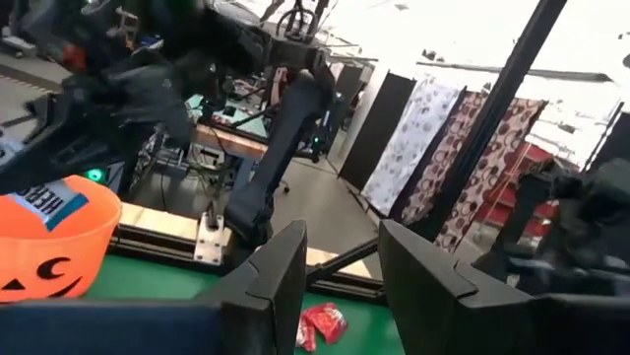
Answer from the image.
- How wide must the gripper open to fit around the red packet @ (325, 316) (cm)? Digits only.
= 6.8
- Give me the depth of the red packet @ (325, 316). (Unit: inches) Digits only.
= 23.1
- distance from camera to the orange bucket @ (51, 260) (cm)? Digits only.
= 35.7
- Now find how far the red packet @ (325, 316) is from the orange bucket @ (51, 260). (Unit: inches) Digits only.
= 16.6
